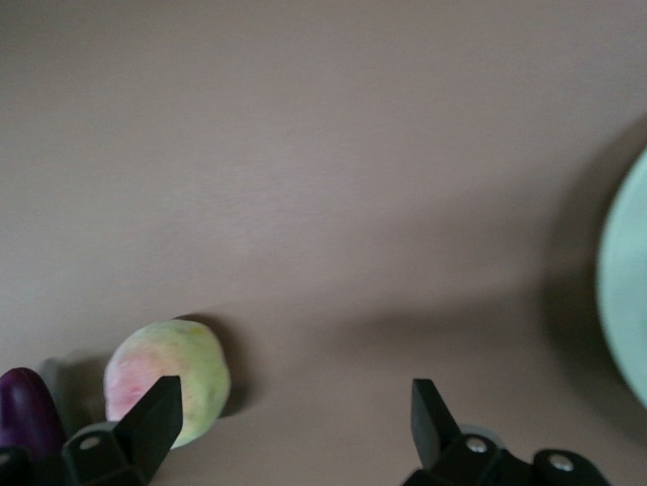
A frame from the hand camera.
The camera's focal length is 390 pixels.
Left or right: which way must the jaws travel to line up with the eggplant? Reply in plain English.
Left, no doubt.
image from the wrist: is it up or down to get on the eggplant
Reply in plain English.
Direction: down.
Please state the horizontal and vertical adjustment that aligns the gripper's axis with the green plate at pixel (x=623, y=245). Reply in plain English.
Jog 170 mm right and 54 mm up.
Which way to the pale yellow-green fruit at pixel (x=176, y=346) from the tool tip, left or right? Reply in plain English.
Left, judging by the image.
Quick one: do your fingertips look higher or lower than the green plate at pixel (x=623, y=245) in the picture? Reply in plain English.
The fingertips are lower in the picture.
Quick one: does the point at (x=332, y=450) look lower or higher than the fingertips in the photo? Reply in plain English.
The point at (x=332, y=450) is lower in the photo.
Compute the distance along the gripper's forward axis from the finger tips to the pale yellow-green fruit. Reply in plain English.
Around 79 mm to go.
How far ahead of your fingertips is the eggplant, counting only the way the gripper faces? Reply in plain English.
Still 106 mm.
